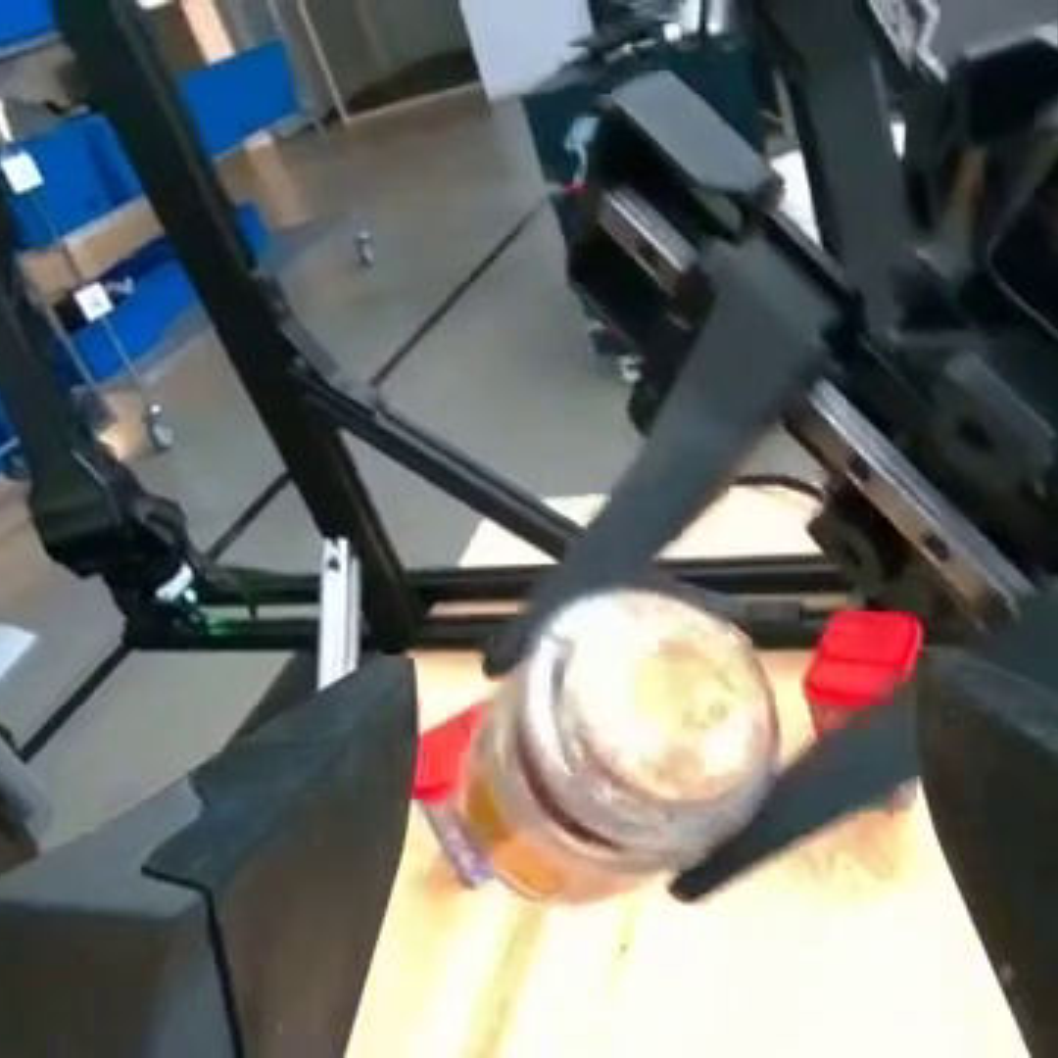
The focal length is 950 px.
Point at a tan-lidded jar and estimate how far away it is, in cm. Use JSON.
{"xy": [627, 745], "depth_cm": 11.9}
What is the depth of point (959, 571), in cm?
16.3
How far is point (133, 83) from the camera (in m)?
0.492
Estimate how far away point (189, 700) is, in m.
2.185
